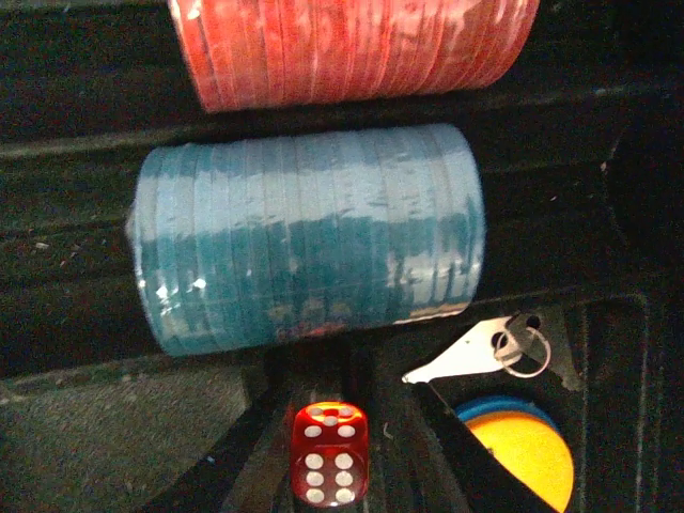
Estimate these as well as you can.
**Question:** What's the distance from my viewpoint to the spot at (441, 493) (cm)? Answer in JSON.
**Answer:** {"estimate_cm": 5.4}

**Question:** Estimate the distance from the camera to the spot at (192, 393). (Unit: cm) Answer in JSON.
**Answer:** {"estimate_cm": 10.7}

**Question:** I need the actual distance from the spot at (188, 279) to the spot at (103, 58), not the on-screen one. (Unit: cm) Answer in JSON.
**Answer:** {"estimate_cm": 5.9}

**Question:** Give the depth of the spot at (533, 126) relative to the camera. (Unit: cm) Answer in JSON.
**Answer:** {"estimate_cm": 10.1}

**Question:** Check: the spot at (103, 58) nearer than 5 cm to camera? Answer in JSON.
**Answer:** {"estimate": false}

